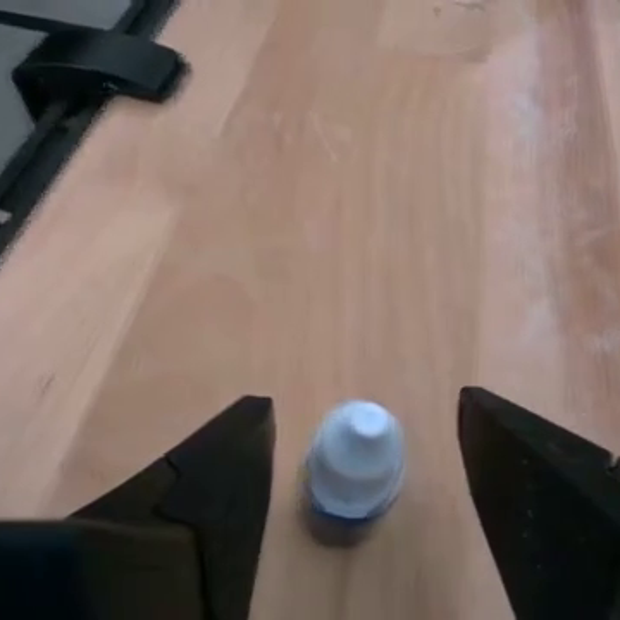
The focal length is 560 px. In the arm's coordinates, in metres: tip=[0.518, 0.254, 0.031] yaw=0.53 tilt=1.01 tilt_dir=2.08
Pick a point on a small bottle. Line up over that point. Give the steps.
Small bottle: at (355, 464)
Going straight down, the gripper lands at: (357, 464)
Offset right in the image ≈ -0.004 m
Offset up in the image ≈ -0.017 m
Image right, in the arm's axes = (cos(yaw), sin(yaw)) = (cos(0.53), sin(0.53)) = (0.863, 0.506)
Image up, in the arm's axes = (-sin(yaw), cos(yaw)) = (-0.506, 0.863)
Move = offset right · image right + offset up · image up = -0.004 · (0.863, 0.506) + (-0.017) · (-0.506, 0.863) = (0.005, -0.017) m
New position = tip + move = (0.518, 0.254) + (0.005, -0.017) = (0.523, 0.237) m
Distance to move = √(0.005² + (-0.017)²) = 0.018 m
Lined up before moving (within 0.02 m)? 0.018 < 0.02, so yes
